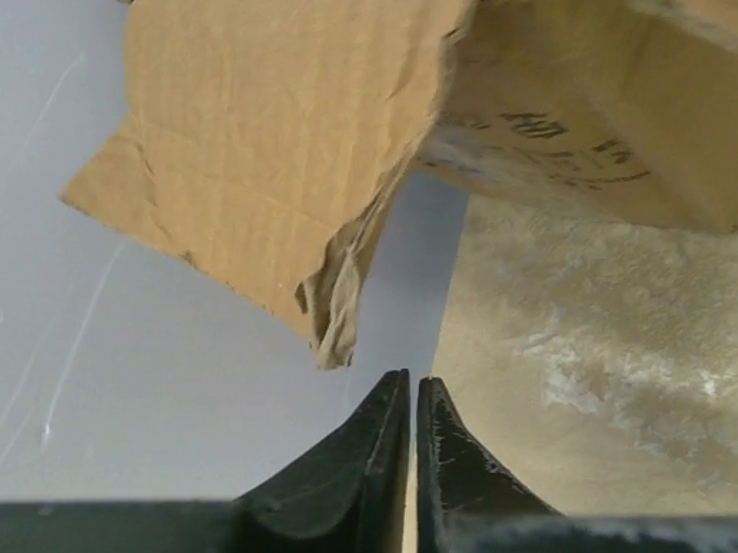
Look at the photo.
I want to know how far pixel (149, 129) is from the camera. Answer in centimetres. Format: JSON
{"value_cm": 15.2}

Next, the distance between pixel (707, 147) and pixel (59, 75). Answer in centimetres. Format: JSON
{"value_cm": 17.2}

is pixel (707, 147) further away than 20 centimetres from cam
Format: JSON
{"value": false}

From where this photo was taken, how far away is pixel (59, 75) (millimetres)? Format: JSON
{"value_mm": 182}

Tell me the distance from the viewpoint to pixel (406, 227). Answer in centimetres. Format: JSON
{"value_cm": 25.8}

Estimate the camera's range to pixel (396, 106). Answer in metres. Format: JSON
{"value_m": 0.090}

